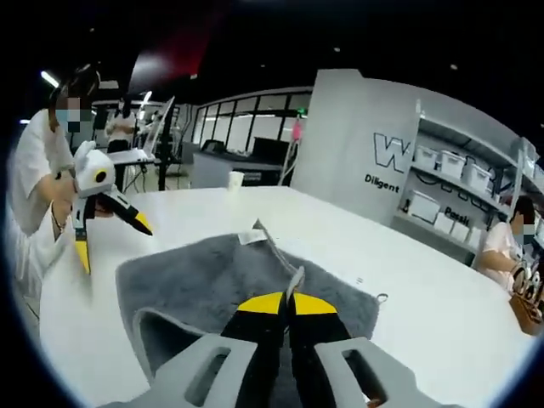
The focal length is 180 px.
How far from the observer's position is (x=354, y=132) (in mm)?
2303

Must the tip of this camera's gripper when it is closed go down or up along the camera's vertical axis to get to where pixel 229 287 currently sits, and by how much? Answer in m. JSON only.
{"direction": "down", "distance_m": 0.066}

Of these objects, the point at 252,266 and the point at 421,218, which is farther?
the point at 421,218

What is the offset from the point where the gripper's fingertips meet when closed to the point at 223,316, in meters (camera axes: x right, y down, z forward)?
(-0.090, 0.087, 0.076)

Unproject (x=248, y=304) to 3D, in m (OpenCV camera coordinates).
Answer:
(-0.019, 0.052, 0.089)

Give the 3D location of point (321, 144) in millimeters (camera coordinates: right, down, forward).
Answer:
(602, -1014, 2559)

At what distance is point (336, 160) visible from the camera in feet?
8.193

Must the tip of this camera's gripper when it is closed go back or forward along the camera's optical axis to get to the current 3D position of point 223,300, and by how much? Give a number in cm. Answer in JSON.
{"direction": "forward", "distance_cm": 10.3}

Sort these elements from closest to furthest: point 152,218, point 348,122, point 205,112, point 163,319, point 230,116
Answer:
point 163,319 → point 152,218 → point 348,122 → point 230,116 → point 205,112

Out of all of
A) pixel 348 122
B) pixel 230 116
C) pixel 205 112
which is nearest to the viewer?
pixel 348 122

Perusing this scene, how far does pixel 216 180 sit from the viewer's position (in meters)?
2.320

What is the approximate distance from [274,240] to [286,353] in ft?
1.022

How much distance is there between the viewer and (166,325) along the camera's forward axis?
155mm

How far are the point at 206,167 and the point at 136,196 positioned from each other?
2078mm

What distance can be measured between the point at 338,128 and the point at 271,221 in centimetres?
237.2

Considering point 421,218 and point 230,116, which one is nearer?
point 421,218

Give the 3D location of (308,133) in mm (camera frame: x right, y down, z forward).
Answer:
(410, -1242, 2631)

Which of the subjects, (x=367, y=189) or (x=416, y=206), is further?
(x=367, y=189)

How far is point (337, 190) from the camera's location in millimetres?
2599

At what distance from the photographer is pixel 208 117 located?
5232 millimetres

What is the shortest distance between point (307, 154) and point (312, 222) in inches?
89.51

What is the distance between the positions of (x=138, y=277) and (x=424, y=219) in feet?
7.676

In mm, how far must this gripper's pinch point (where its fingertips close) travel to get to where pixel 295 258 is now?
241

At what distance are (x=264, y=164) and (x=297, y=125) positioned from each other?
0.799 m

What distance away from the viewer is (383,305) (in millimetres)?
282

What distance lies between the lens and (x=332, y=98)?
7.575 feet

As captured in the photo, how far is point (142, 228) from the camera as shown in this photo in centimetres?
26.0
